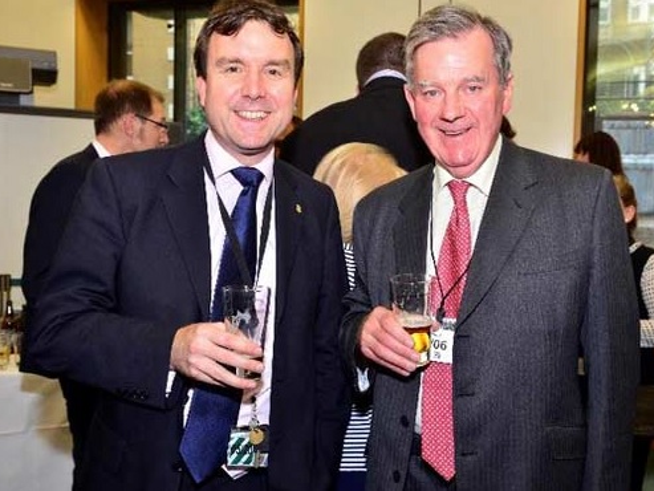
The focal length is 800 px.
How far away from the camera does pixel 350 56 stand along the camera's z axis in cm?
622

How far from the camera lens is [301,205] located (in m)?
1.74

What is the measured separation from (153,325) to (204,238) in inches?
8.1

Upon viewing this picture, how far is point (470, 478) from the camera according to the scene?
1.58 m

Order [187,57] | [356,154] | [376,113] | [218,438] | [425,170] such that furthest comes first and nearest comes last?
[187,57] > [376,113] > [356,154] > [425,170] > [218,438]

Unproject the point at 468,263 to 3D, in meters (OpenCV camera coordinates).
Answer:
(0.29, 0.04, 1.62)

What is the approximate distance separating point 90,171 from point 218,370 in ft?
1.74

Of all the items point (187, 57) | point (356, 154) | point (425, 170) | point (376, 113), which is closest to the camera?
point (425, 170)

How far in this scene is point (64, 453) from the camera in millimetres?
3511

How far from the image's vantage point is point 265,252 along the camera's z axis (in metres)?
1.65

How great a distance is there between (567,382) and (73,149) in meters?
4.47

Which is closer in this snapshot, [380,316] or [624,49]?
[380,316]

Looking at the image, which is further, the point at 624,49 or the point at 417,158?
the point at 624,49

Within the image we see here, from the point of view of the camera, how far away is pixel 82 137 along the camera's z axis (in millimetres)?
5445

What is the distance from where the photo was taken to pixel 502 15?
576 cm

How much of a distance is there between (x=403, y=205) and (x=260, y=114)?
400 millimetres

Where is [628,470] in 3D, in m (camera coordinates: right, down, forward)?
(0.61, 0.46, 1.62)

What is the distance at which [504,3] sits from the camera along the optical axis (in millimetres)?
5752

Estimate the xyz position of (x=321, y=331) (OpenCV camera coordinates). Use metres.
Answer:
(-0.01, 0.19, 1.75)

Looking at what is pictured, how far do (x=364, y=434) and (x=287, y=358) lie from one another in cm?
44

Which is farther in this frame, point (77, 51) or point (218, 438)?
point (77, 51)

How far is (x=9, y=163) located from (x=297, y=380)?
414 centimetres

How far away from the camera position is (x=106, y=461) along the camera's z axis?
1571mm
